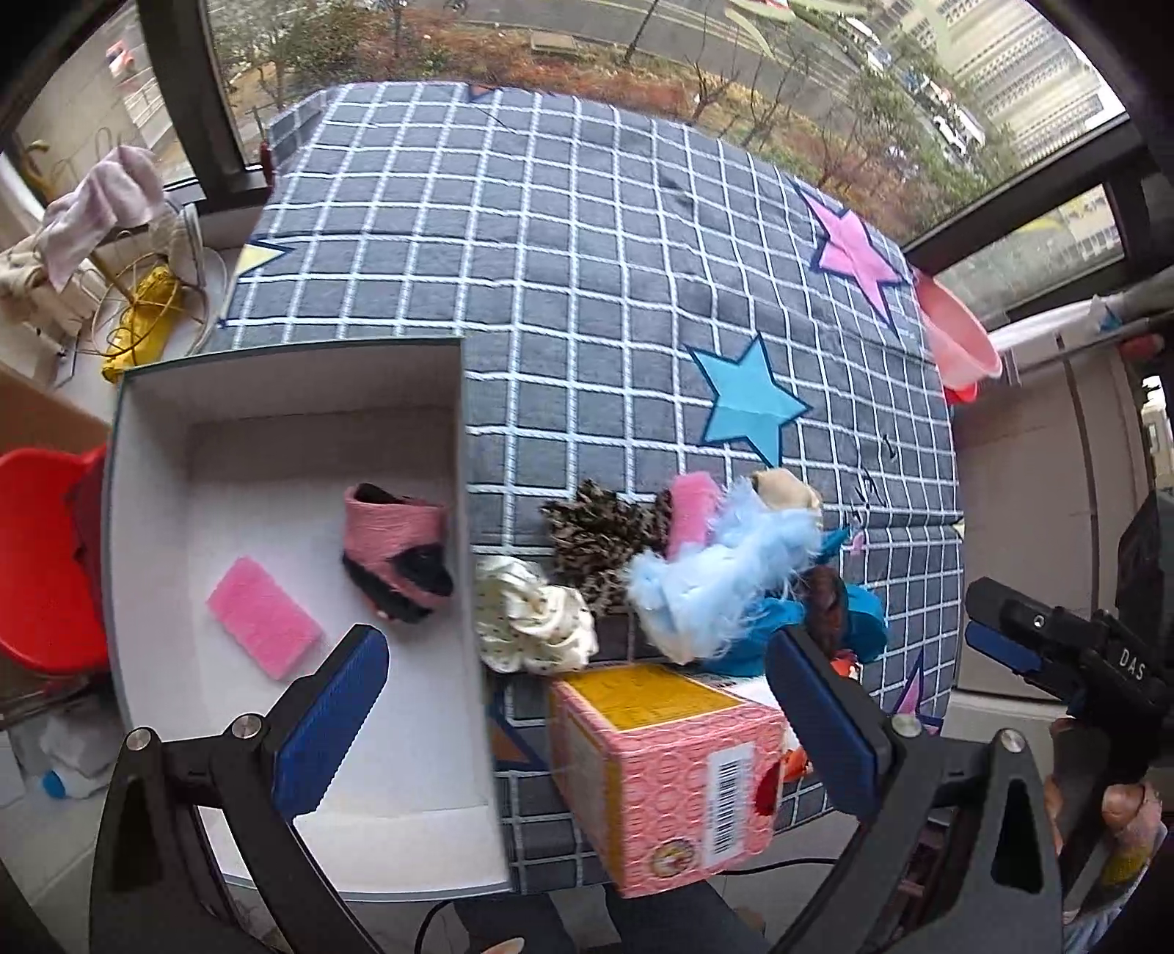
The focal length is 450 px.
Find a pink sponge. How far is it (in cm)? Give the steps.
Location: (694, 509)
Opposite edges: (669, 514), (714, 517)
Size in pixels = √((714 − 669)² + (517 − 514)²) = 45 px
Actual size ≈ 2.9 cm
Distance = focal length × actual size / size in pixels = 450 × 2.9 / 45 = 29.0 cm
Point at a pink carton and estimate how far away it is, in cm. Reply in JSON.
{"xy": [668, 770], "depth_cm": 14.5}
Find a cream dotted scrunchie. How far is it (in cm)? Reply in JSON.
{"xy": [531, 616], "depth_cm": 23.1}
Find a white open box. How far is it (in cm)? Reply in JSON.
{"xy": [293, 410], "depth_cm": 24.9}
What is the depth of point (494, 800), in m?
0.175
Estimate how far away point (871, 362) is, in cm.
41.4
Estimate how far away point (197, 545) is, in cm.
22.3
